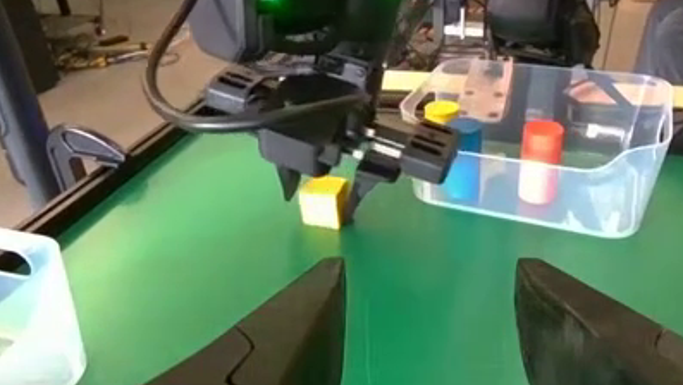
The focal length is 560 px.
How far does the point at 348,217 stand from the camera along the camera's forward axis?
445mm

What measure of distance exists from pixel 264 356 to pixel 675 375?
48 mm

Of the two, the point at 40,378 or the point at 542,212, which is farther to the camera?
the point at 542,212

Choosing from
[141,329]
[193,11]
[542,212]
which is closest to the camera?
[193,11]

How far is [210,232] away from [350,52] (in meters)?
0.196

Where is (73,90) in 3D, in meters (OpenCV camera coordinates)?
(-1.589, -0.610, 3.437)

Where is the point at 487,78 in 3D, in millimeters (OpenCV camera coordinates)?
(138, -107, 514)

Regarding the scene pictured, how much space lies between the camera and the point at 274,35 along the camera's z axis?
0.296 meters

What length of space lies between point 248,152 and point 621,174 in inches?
13.82

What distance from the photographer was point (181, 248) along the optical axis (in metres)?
0.440

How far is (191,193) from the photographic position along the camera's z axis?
50.8cm

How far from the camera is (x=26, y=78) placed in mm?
1792

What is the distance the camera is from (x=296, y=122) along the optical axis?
327 mm

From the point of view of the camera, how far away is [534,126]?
41.3 cm

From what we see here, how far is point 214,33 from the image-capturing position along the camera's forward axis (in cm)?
29.2

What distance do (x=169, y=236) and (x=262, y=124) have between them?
18.6 cm

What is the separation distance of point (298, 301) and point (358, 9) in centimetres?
27.1

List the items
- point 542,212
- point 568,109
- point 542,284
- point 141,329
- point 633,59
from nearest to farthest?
point 542,284
point 141,329
point 542,212
point 568,109
point 633,59

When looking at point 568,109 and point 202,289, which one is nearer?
point 202,289

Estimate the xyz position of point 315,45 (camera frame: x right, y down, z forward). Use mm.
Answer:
(-14, -84, 321)

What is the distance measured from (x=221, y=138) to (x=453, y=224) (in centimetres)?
28.7

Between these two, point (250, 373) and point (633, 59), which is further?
point (633, 59)

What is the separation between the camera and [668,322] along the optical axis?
1.055 feet
